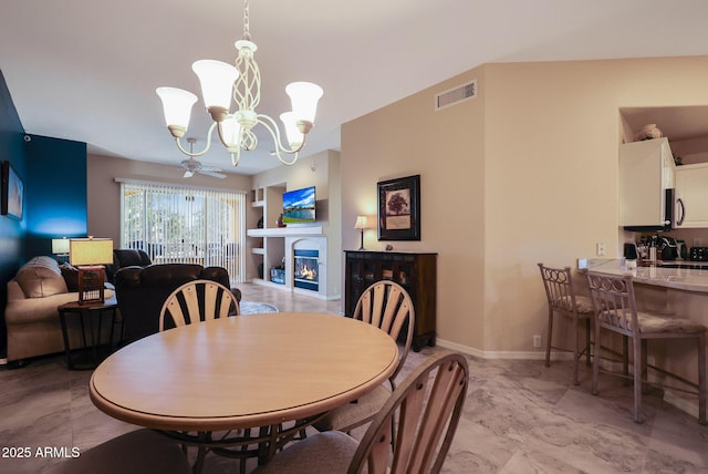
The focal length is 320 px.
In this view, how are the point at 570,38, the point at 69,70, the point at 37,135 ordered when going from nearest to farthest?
the point at 570,38 < the point at 69,70 < the point at 37,135

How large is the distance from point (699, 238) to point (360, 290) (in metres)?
3.81

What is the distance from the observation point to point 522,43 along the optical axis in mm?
2732

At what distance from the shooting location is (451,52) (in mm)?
2859

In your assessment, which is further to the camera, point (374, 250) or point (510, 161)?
point (374, 250)

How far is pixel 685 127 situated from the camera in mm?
3340

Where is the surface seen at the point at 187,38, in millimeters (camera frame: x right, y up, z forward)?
(-1371, 1636, 2625)

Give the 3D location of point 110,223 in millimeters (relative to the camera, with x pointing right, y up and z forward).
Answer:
(-4960, 281, 6480)

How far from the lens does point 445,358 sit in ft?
2.45

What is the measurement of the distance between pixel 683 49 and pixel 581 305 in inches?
94.3

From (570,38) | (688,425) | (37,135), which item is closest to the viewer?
(688,425)

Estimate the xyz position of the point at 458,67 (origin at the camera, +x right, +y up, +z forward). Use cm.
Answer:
(103, 167, 313)

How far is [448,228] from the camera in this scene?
3.41 meters

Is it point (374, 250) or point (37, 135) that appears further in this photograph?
point (37, 135)

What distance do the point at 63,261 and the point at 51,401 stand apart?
4.05m

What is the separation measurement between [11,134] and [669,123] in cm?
746

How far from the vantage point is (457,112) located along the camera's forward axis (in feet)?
10.8

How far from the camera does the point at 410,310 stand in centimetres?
168

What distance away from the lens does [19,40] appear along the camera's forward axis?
8.73 feet

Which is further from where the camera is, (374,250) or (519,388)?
(374,250)

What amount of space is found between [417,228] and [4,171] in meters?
4.39

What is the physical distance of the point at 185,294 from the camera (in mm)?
1876

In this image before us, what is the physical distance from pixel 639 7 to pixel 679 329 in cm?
225
